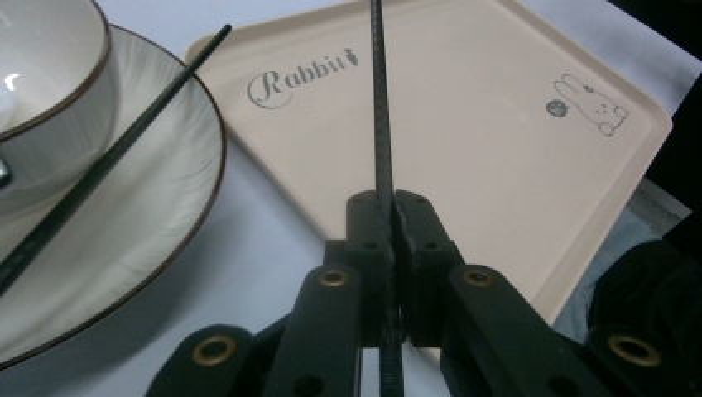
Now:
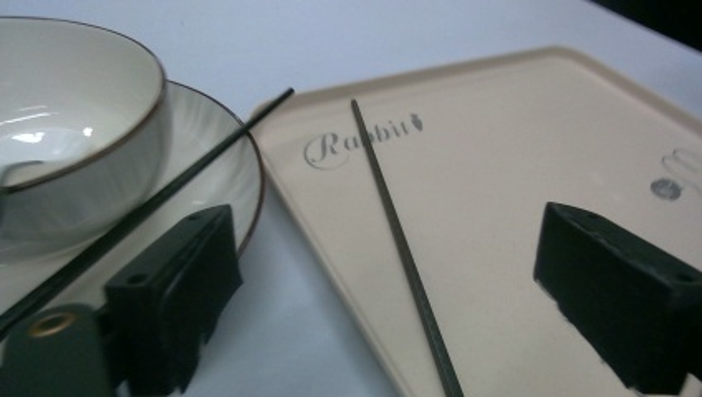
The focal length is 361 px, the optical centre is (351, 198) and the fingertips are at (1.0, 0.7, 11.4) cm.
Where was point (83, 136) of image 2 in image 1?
[7, 90]
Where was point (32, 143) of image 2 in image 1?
out of view
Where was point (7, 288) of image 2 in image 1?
out of view
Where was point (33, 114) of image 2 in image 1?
out of view
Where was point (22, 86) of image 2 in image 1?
out of view
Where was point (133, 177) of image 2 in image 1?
[99, 126]
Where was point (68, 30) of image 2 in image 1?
out of view
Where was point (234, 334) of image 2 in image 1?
[218, 267]
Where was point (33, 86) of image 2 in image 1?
out of view
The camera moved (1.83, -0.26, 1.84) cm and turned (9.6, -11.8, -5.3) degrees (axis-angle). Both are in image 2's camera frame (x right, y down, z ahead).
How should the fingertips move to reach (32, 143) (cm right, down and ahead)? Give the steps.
Same point in image 1: out of view, so can't triangulate
Estimated depth ≈ 16.4 cm
Right of the camera ≈ -14.7 cm
Down from the camera ≈ -2.6 cm
From the fingertips = (right, down, depth) − fingertips = (-14.7, -2.6, 16.4) − (1.0, 0.7, 11.4) = (-15.7, -3.3, 5.0) cm
Between the fingers? no
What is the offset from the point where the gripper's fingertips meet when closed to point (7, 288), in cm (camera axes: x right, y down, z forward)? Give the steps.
Same point in image 1: out of view, so can't triangulate
Estimated depth ≈ 14.4 cm
Right of the camera ≈ -13.9 cm
Down from the camera ≈ 3.6 cm
From the fingertips = (right, down, depth) − fingertips = (-13.9, 3.6, 14.4) − (1.0, 0.7, 11.4) = (-14.9, 2.9, 3.0) cm
Between the fingers? no
